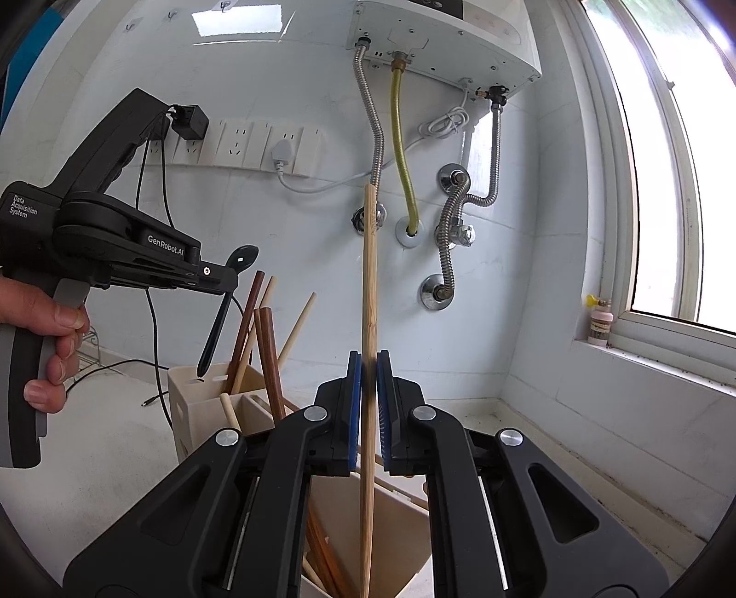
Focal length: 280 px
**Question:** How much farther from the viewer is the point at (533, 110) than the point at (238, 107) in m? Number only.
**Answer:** 0.105

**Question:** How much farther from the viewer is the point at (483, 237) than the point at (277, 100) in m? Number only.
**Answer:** 0.099

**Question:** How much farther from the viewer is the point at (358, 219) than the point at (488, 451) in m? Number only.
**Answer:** 0.373

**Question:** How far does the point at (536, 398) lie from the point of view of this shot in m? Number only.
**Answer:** 0.444

